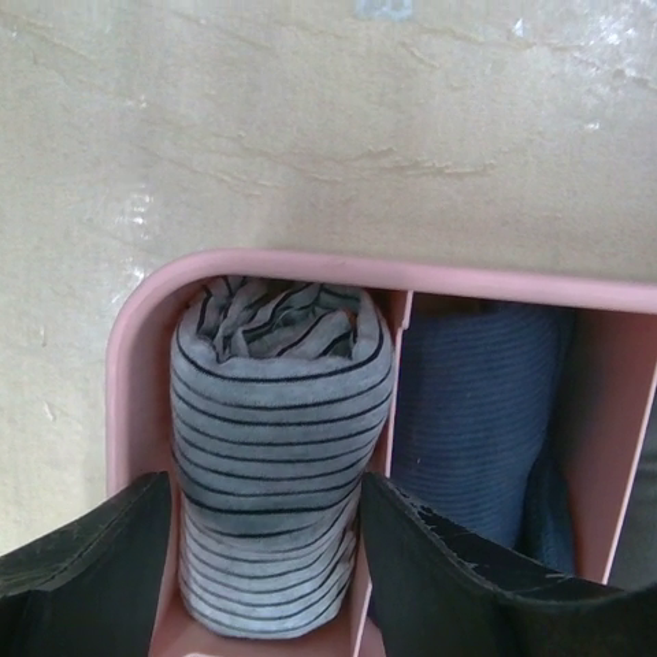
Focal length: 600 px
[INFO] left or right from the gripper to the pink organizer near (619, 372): right
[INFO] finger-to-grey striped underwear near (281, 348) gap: 4 centimetres
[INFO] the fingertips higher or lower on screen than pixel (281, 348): lower
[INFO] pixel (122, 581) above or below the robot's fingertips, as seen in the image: below
